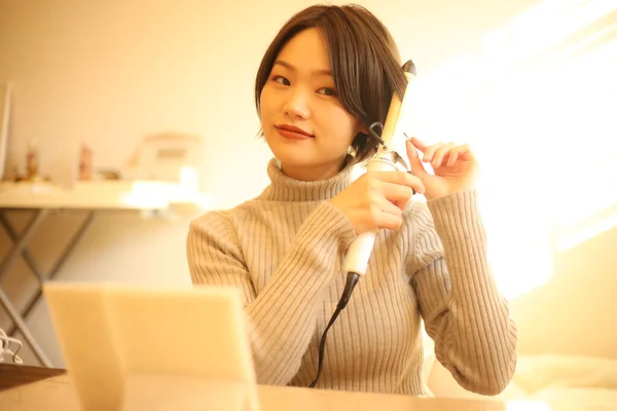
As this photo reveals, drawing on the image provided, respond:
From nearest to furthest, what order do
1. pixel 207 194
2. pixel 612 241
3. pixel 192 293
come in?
pixel 192 293, pixel 612 241, pixel 207 194

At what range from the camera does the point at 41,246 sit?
2.09 metres

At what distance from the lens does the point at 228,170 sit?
6.31 feet

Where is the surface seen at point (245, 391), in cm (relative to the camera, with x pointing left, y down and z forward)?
(3, 10, 27)

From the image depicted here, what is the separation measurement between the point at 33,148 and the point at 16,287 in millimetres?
576

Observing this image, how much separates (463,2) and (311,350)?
4.79 ft

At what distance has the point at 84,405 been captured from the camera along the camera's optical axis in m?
0.31

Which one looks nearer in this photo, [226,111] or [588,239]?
[588,239]

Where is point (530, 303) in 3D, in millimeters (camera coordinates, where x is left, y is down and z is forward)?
(-706, 313, 1617)

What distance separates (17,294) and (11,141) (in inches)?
25.0

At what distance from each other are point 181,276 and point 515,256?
3.96ft

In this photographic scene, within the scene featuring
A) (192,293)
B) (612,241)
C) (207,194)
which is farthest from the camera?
(207,194)

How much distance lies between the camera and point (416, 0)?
1766 mm

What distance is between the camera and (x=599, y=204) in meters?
1.58

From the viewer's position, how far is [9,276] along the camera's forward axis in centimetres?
209

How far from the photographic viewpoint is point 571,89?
5.30 ft

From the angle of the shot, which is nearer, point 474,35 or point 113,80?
point 474,35

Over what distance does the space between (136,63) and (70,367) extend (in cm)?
192

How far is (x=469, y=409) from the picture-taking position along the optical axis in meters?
0.38

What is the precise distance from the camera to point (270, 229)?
0.77 meters

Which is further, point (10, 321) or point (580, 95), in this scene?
point (10, 321)

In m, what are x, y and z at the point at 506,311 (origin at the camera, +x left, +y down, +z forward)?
(-0.26, 0.14, 0.65)

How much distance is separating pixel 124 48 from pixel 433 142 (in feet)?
4.16
